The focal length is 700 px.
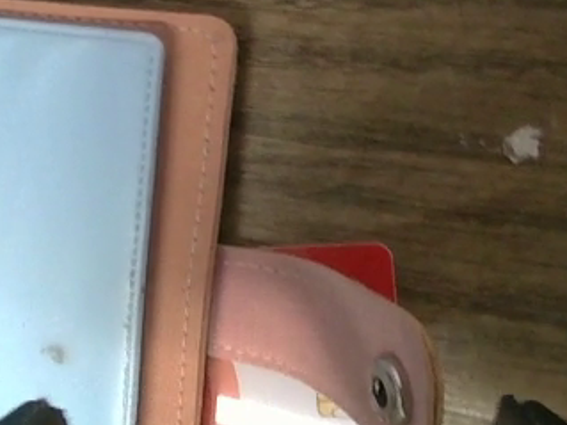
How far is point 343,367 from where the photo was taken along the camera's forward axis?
0.12 meters

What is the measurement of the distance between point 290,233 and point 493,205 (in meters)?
0.04

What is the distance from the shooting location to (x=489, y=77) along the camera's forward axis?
0.11 metres

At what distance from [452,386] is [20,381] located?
0.08 meters

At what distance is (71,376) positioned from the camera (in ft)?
0.43

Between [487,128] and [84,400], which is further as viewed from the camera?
[84,400]

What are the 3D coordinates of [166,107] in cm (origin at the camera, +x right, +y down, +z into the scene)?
(-2.1, -1.8, 12.1)

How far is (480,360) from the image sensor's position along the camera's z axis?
0.387ft

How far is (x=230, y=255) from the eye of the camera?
12.7cm

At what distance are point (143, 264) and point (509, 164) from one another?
0.07 meters

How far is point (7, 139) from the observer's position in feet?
0.42

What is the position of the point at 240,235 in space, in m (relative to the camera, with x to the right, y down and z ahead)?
(-0.008, 0.004, 0.128)

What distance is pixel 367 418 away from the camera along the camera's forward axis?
118 mm

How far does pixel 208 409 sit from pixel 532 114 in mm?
80

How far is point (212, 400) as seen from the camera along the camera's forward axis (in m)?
0.13

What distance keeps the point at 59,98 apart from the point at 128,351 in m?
0.05

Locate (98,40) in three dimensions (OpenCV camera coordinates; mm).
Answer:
(-32, -30, 120)

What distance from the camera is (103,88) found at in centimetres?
12.0
